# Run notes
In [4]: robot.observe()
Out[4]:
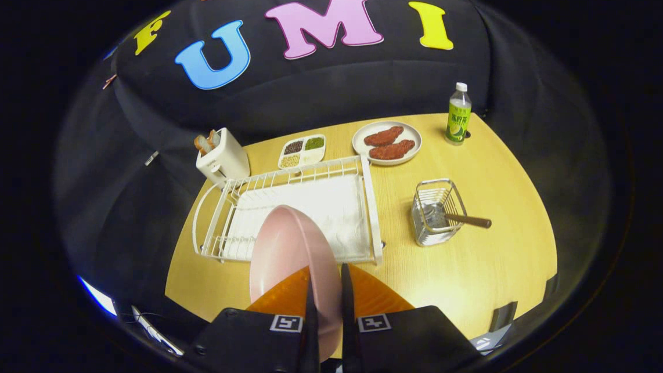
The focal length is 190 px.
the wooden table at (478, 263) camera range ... 244 mm.
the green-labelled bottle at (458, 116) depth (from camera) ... 378 mm.
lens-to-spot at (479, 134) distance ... 458 mm.
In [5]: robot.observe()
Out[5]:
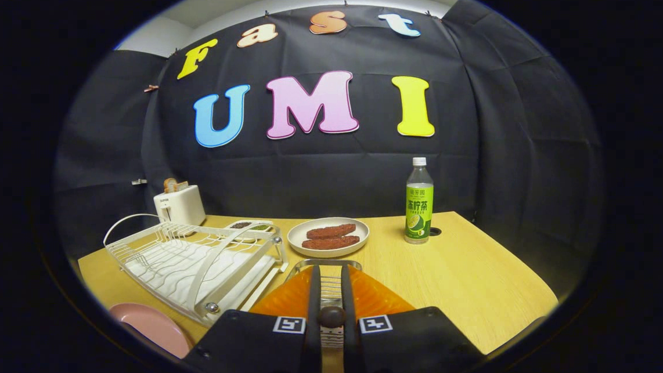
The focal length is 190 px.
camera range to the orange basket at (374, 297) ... 89 mm.
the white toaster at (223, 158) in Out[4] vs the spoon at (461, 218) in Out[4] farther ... The white toaster.
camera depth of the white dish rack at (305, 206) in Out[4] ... 456 mm.
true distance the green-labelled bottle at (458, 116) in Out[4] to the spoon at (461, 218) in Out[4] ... 332 mm.
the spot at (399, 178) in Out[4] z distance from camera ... 441 mm.
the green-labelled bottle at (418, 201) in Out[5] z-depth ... 363 mm.
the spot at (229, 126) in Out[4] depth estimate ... 710 mm.
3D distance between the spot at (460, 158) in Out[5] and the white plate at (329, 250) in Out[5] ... 680 mm.
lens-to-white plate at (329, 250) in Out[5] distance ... 355 mm.
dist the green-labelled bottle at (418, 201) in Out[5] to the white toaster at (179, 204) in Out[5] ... 669 mm.
